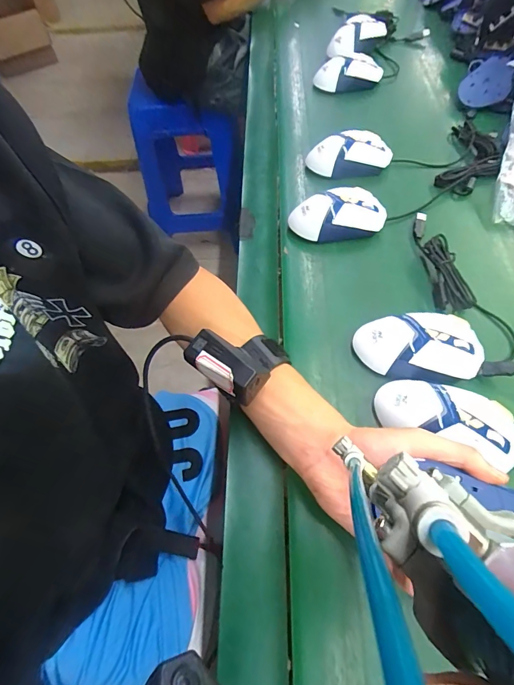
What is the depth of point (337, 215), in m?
0.455
